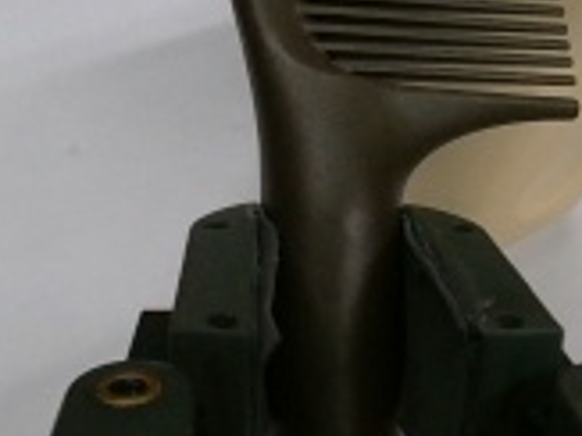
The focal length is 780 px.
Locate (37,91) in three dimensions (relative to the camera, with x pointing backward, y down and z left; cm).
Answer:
(-25.7, -4.1, 8.4)

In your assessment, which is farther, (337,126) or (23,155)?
(23,155)

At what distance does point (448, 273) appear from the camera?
9.1 centimetres

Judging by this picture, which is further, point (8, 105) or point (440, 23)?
point (8, 105)

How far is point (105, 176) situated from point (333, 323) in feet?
0.51

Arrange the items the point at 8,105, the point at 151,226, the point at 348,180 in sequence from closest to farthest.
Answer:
the point at 348,180
the point at 151,226
the point at 8,105

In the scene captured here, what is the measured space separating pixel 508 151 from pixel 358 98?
8.6cm

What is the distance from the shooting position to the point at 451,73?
4.64 inches

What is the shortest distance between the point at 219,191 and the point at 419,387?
0.16m

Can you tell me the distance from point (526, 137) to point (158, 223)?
10.8cm

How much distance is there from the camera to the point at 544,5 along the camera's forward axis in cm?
13.0

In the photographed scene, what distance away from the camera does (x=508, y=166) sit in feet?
0.62

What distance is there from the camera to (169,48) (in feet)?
0.92

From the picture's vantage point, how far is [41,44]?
271 mm

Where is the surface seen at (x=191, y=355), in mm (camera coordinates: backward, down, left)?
(-77, 14, 10)

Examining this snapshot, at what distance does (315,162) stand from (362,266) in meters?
0.01

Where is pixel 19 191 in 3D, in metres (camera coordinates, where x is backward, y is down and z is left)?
(-0.230, -0.008, 0.081)

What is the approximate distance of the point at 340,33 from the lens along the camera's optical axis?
0.11 m

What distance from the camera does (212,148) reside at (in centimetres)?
25.3

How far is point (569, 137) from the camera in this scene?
0.20m

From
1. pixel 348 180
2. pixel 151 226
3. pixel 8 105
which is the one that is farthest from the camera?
pixel 8 105

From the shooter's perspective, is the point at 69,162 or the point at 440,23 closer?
the point at 440,23

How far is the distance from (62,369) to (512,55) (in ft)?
0.44
